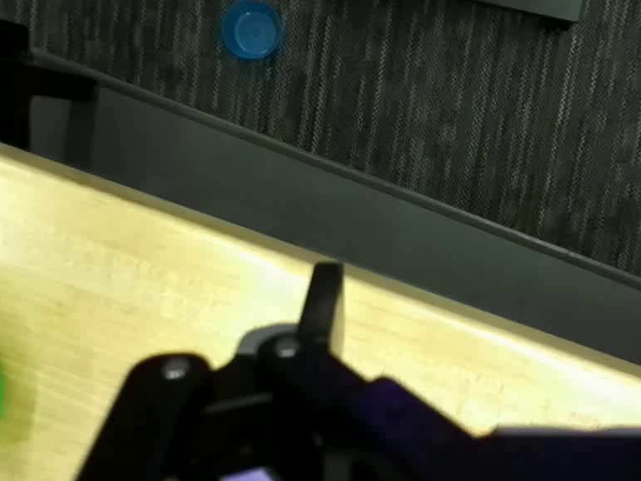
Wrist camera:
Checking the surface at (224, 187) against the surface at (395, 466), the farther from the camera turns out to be the surface at (224, 187).
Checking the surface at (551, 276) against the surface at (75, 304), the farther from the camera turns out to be the surface at (551, 276).
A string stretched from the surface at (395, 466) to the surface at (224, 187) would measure 1.24 meters.
